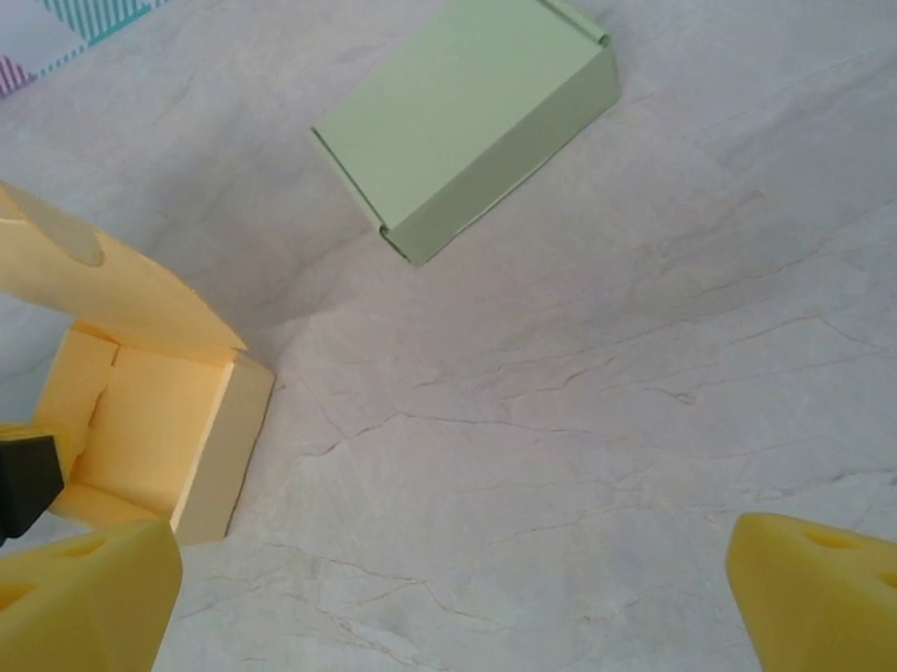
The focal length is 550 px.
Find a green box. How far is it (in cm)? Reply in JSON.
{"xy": [496, 84], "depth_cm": 28.7}
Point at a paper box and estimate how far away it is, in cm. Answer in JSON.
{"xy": [154, 399], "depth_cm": 36.8}
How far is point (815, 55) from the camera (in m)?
0.268
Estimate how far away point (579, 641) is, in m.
0.234
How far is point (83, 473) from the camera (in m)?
0.370
